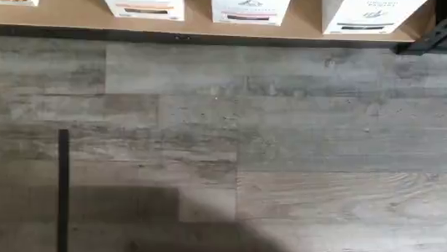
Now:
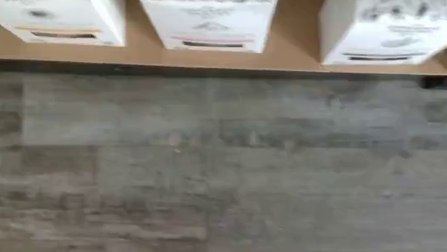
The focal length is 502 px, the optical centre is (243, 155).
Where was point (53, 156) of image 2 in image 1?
[126, 100]
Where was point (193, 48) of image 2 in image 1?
[232, 22]
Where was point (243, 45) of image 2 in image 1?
[269, 18]
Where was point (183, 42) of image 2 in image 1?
[228, 16]
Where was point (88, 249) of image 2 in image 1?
[153, 168]
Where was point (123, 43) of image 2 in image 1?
[183, 18]
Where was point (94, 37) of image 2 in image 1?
[167, 13]
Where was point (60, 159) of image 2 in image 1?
[132, 103]
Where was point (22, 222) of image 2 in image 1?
[105, 148]
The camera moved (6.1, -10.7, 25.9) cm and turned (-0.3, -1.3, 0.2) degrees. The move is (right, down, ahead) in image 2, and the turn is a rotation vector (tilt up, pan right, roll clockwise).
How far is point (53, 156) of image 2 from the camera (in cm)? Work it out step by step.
Match in image 1: (126, 100)
Lens distortion: small
Without the rotation = (126, 100) rotated by (0.3, 1.3, -0.2) degrees = (138, 98)
Parallax in x = 138 − 53 = 85 px
Pixels from centre = 138 − 243 = -105 px
Depth = (focal length × move right − pixels from centre × move ahead) ÷ parallax = (502 × 6.1 − (-105) × 25.9) ÷ 85 = (3062.2 − (-2719.5)) ÷ 85 = 5781.7 ÷ 85 = 68.0 cm
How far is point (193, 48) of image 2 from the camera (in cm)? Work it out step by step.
Match in image 1: (232, 22)
Lens distortion: small
Without the rotation = (232, 22) rotated by (0.3, 1.3, -0.2) degrees = (243, 19)
Parallax in x = 243 − 193 = 50 px
Pixels from centre = 243 − 243 = 0 px
Depth = (focal length × move right − pixels from centre × move ahead) ÷ parallax = (502 × 6.1 − 0 × 25.9) ÷ 50 = (3062.2 − 0) ÷ 50 = 3062.2 ÷ 50 = 61.2 cm
